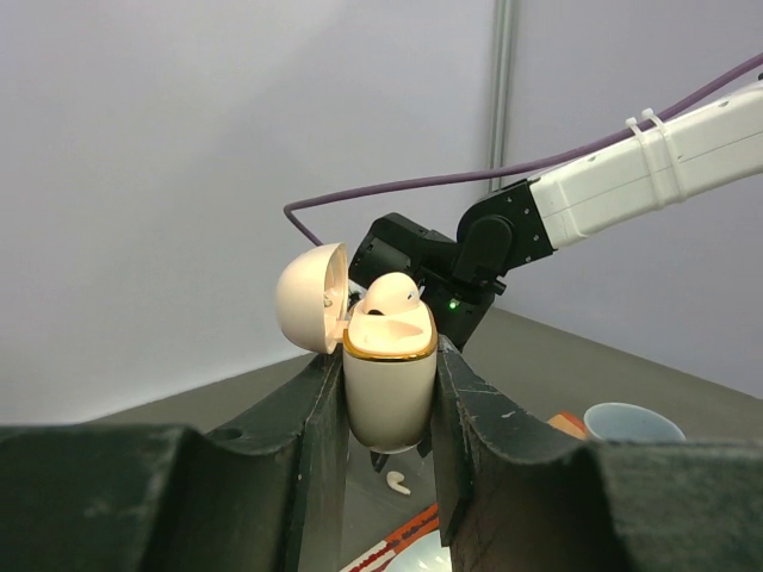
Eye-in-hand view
What is the separation between the fingertips and the pale peach earbud at pixel (394, 292)?
2.6 centimetres
I need the distance between the fingertips and the charging case at pixel (385, 334).
2.9 centimetres
